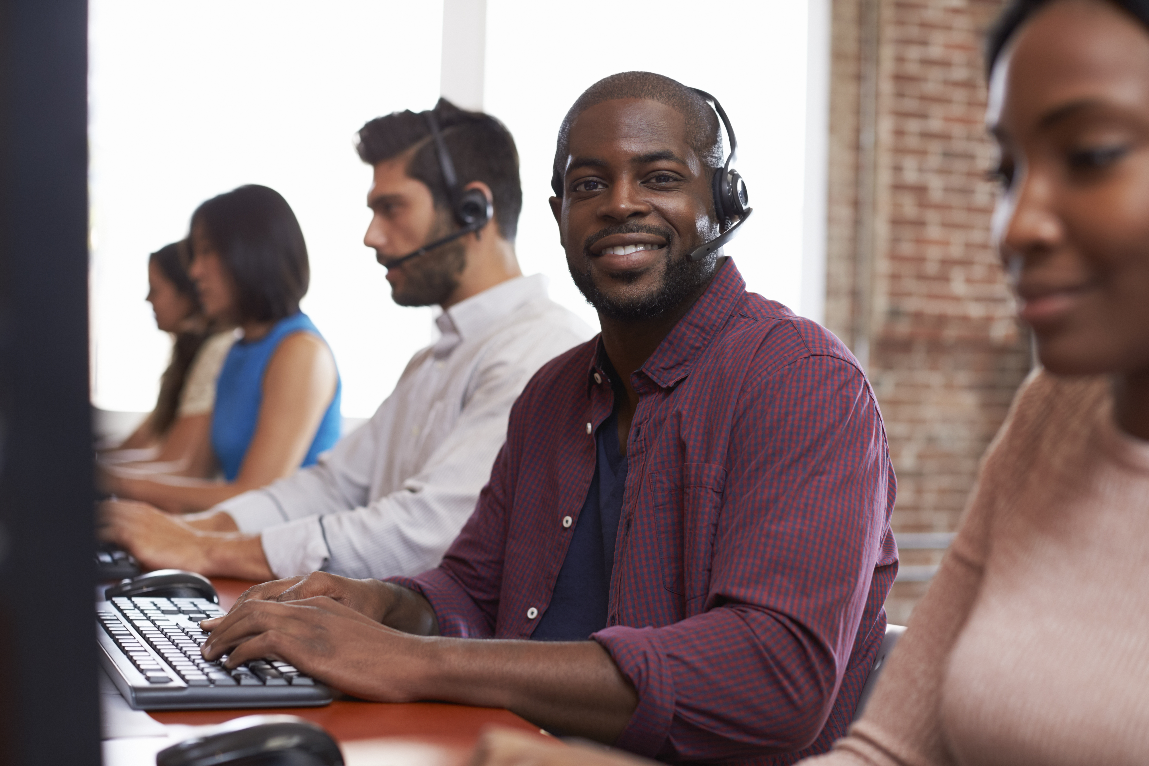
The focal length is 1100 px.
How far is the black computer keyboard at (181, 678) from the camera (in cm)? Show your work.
Opposite edges: (116, 687), (327, 687)
True size ≈ 19.1 cm
Size in pixels = 327 − 116 = 211 px
Depth = focal length × true size ÷ size in pixels = 1100 × 19.1 ÷ 211 = 99.6 cm
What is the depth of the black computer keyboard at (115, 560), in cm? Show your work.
Opposite edges: (96, 569), (141, 569)
True size ≈ 7.1 cm
Size in pixels = 141 − 96 = 45 px
Depth = focal length × true size ÷ size in pixels = 1100 × 7.1 ÷ 45 = 173.6 cm
